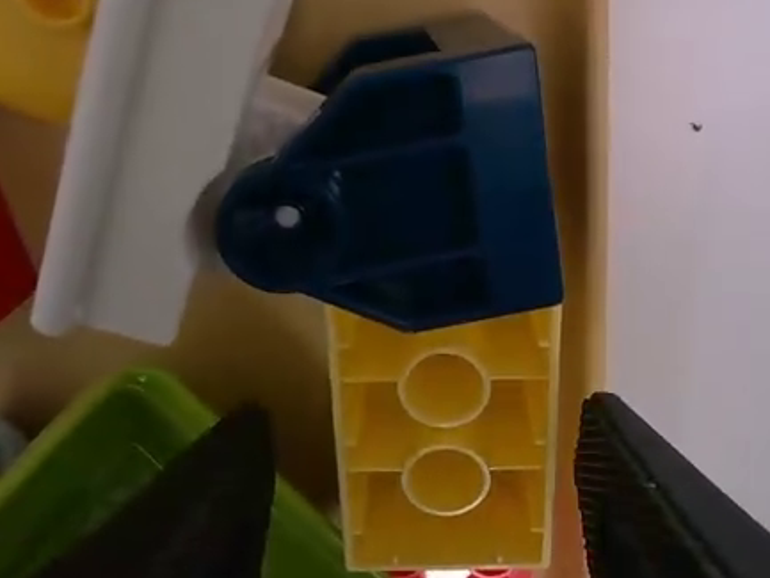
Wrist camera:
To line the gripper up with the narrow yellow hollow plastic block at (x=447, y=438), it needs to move 0.3 cm right.
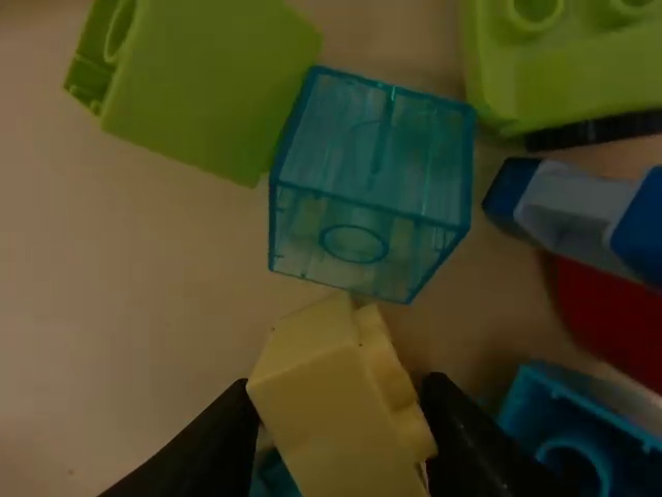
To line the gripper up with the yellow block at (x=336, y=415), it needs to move 0.1 cm left.
